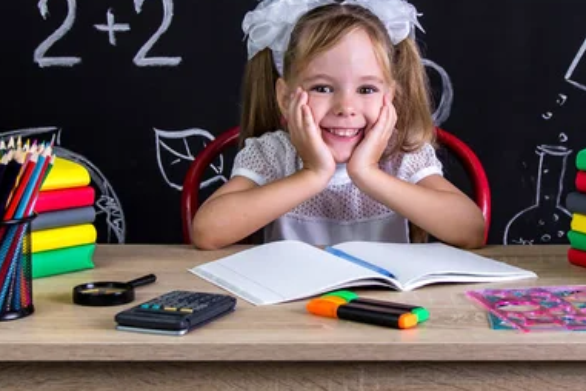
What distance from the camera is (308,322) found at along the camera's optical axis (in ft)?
3.92

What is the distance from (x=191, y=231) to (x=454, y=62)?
1.15 m

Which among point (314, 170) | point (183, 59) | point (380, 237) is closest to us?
point (314, 170)

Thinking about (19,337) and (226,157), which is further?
(226,157)

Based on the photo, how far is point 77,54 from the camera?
2.69 m

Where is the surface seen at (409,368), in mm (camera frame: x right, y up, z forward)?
(125, -185, 1131)

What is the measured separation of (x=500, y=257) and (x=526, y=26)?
1.23 m

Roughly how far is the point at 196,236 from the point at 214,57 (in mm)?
1040

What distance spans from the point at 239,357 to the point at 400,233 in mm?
1049

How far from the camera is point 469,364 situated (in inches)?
44.5

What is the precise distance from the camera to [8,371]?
1.14 m

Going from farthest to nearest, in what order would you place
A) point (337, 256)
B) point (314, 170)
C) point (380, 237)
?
1. point (380, 237)
2. point (314, 170)
3. point (337, 256)

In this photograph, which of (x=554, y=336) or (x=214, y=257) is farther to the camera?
(x=214, y=257)

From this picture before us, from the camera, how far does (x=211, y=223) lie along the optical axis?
1756mm

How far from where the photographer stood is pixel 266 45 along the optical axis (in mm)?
2109

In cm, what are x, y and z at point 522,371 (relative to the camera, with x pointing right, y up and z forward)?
(25, -19, 113)

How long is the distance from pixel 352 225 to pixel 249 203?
0.36 metres

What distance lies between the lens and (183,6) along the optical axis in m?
2.68

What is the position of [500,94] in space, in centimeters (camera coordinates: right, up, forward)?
(54, 26, 270)

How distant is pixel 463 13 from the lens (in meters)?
2.69

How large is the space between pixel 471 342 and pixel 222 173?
1.71 metres

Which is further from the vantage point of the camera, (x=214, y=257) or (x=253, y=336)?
(x=214, y=257)

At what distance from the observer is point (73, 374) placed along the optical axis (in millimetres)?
1135
